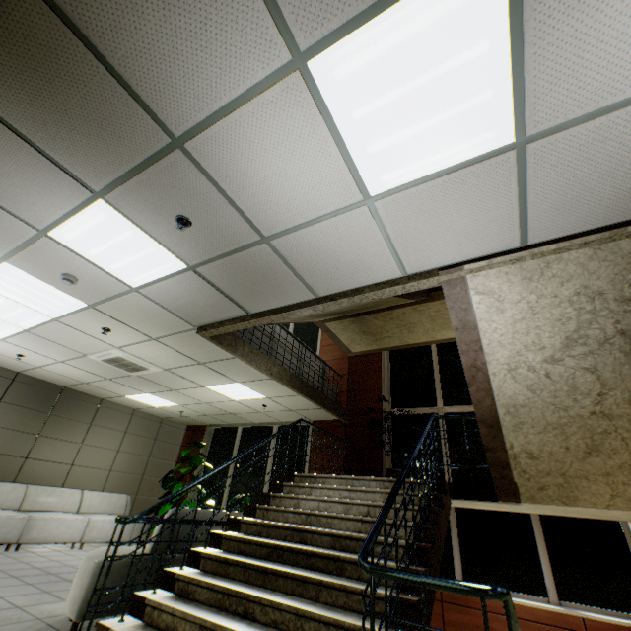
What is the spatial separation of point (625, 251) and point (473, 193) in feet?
4.29

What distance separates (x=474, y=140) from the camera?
1976 mm

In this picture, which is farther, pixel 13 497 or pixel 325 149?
pixel 13 497

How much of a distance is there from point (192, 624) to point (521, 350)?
12.7ft

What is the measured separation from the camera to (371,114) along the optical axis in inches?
75.1

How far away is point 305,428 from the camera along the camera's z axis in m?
8.77

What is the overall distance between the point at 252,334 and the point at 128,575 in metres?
3.55

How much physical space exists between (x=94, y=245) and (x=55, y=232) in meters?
0.33

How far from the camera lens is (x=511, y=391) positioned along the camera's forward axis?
10.7ft

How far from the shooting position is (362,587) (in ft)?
9.09

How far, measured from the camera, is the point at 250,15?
1.57 m

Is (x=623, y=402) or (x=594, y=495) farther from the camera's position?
(x=594, y=495)

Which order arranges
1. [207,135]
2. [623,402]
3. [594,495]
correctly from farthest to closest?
1. [594,495]
2. [623,402]
3. [207,135]

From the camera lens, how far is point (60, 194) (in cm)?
267

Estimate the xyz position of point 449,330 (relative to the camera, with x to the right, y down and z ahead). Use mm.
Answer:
(3098, 354, 7316)

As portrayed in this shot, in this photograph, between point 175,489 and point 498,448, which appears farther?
point 175,489

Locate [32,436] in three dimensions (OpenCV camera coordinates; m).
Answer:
(-6.57, 2.80, 7.32)

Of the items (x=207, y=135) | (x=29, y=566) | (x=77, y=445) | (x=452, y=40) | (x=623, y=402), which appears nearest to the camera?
(x=452, y=40)

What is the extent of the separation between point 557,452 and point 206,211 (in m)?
4.30

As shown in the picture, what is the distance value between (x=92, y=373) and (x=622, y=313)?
340 inches

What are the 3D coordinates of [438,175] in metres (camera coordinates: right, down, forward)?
(0.86, -0.98, 2.21)

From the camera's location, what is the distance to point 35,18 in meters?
1.67

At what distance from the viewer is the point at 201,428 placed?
10.5 m
